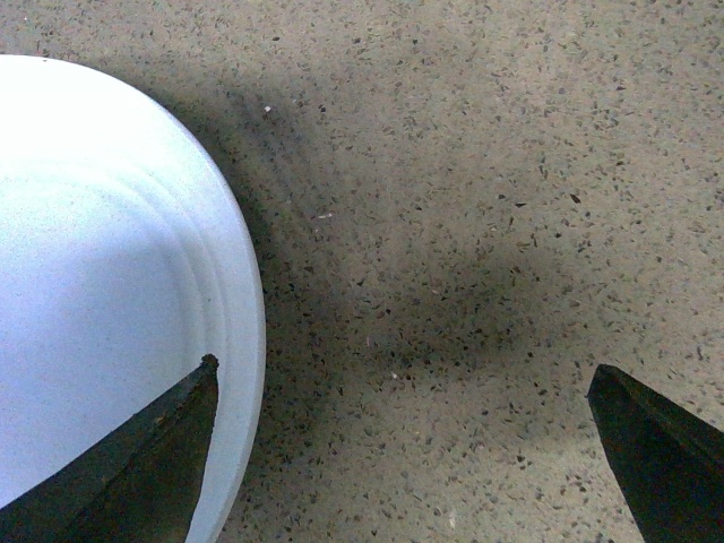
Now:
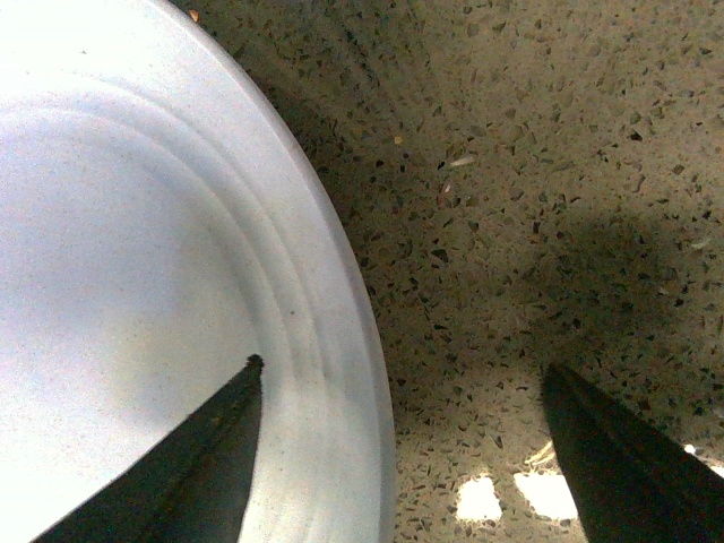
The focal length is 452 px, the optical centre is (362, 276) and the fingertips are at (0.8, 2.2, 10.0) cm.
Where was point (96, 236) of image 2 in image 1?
[71, 247]
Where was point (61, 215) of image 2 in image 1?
[46, 232]
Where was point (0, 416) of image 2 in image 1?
out of view
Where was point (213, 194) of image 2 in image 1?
[165, 222]
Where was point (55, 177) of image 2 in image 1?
[49, 206]
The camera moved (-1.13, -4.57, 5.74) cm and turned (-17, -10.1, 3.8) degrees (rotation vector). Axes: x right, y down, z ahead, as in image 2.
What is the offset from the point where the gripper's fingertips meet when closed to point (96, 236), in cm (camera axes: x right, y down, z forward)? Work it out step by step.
In image 1: (71, 247)
Lens distortion: small
With the camera's turn undone = (71, 247) rotated by (17, 10.1, -3.8) degrees = (155, 132)
Disparity in y = 132 − 236 = -104 px
Pixels from centre = 132 − 276 = -144 px
Depth = (focal length × move down − pixels from centre × move ahead) ÷ disparity = (452 × (-4.57) − (-144) × 5.74) ÷ (-104) = (-2065.64 − (-826.56)) ÷ (-104) = -1239.08 ÷ (-104) = 11.9 cm
Right of the camera = (x − centre x) × depth ÷ focal length = (96 − 362) × 11.9 ÷ 452 = -7.0 cm
Down from the camera = (y − centre y) × depth ÷ focal length = (236 − 276) × 11.9 ÷ 452 = -1.1 cm
From the fingertips = (right, down, depth) − fingertips = (-7.0, -1.1, 11.9) − (0.8, 2.2, 10.0) = (-7.8, -3.3, 1.9) cm
Between the fingers? no
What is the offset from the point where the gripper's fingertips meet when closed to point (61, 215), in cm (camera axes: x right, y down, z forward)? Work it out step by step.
In image 1: (46, 232)
Lens distortion: small
With the camera's turn undone = (46, 232) rotated by (17, 10.1, -3.8) degrees = (131, 119)
Disparity in y = 119 − 215 = -96 px
Pixels from centre = 119 − 276 = -157 px
Depth = (focal length × move down − pixels from centre × move ahead) ÷ disparity = (452 × (-4.57) − (-157) × 5.74) ÷ (-96) = (-2065.64 − (-901.18)) ÷ (-96) = -1164.46 ÷ (-96) = 12.1 cm
Right of the camera = (x − centre x) × depth ÷ focal length = (61 − 362) × 12.1 ÷ 452 = -8.1 cm
Down from the camera = (y − centre y) × depth ÷ focal length = (215 − 276) × 12.1 ÷ 452 = -1.6 cm
From the fingertips = (right, down, depth) − fingertips = (-8.1, -1.6, 12.1) − (0.8, 2.2, 10.0) = (-8.9, -3.8, 2.1) cm
Between the fingers? no
